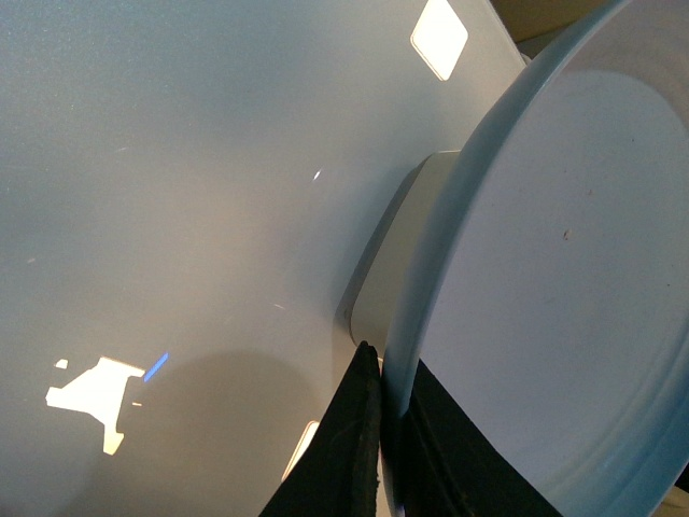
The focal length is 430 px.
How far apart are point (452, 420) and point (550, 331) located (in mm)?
92

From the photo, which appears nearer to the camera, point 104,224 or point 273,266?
point 104,224

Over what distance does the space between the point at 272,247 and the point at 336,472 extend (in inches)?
13.73

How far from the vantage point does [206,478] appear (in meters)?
0.385

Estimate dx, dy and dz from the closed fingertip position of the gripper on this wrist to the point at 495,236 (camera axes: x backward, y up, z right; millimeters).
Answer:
(-20, 29, 34)

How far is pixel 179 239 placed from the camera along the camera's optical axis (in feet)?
1.154

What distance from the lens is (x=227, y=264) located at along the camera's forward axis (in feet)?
1.242

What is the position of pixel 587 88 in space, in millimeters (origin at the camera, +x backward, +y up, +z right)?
(-124, 51, 71)

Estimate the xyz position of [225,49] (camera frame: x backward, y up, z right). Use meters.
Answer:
(-0.357, 0.181, -0.099)

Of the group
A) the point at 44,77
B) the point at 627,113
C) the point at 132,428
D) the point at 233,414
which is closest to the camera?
the point at 627,113

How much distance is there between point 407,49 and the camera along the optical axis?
0.477 m

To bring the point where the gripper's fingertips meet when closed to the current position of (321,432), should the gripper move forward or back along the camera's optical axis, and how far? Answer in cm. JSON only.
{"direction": "back", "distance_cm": 3.1}

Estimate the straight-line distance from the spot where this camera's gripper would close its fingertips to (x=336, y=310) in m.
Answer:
0.354

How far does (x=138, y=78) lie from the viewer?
0.320m

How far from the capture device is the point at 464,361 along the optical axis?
0.417ft

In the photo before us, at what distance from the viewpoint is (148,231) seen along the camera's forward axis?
0.336 metres

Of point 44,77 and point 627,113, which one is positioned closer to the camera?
point 627,113

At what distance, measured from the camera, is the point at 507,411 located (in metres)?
0.148

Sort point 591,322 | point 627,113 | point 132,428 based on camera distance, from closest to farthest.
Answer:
1. point 627,113
2. point 591,322
3. point 132,428

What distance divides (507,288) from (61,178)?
0.305 metres

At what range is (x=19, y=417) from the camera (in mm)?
296

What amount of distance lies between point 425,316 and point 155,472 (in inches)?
14.29

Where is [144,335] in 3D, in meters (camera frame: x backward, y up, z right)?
(-0.342, -0.057, -0.159)

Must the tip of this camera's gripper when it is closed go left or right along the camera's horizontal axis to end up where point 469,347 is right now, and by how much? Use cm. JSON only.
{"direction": "right", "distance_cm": 2.8}

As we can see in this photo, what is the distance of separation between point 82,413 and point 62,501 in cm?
6.6

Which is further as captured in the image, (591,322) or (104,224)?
(104,224)

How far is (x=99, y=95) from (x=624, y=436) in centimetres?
37.9
